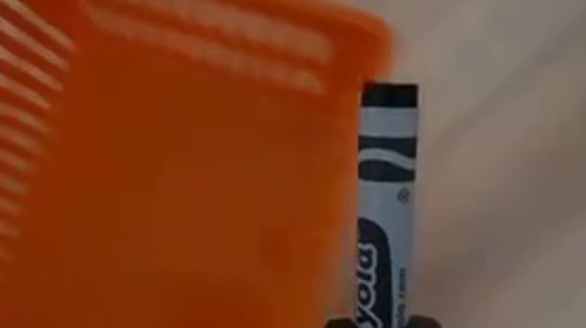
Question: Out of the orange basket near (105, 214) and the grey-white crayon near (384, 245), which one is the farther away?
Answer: Between the orange basket near (105, 214) and the grey-white crayon near (384, 245), the greater distance from the camera belongs to the orange basket.

